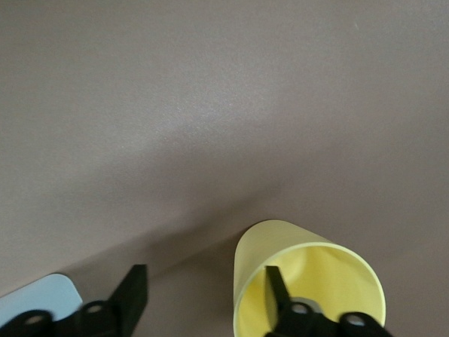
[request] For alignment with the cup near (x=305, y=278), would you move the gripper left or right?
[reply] right
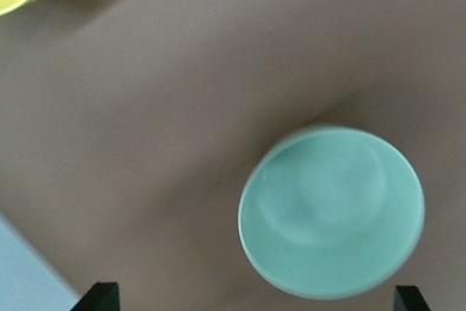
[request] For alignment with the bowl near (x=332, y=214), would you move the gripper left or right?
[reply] right
